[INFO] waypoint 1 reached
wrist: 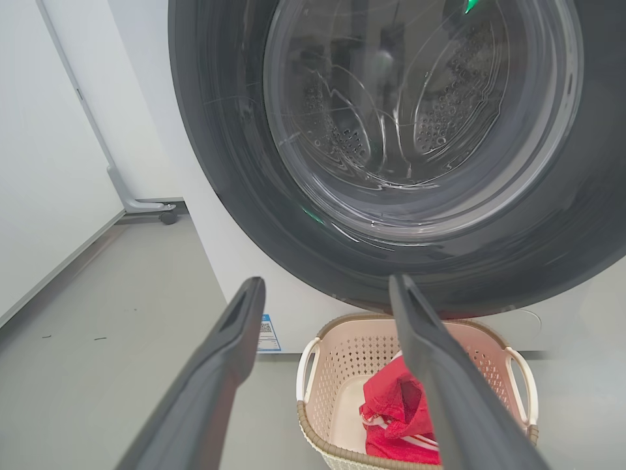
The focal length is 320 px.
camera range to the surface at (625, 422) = 49 cm
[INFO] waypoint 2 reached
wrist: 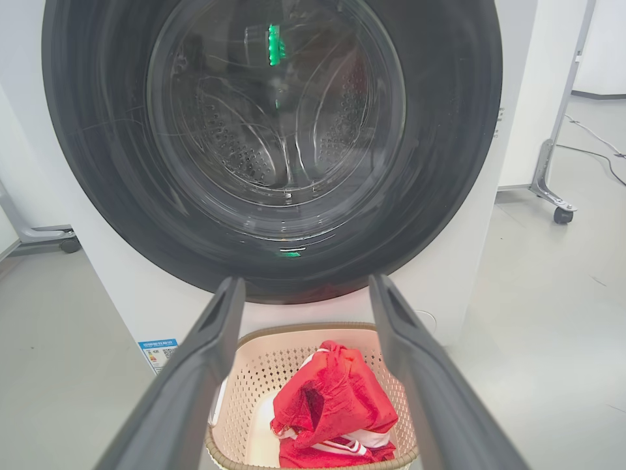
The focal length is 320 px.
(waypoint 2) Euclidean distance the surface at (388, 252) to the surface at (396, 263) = 2 cm
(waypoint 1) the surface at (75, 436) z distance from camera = 46 cm
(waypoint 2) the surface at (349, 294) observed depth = 52 cm
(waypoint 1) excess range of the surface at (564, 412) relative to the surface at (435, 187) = 8 cm
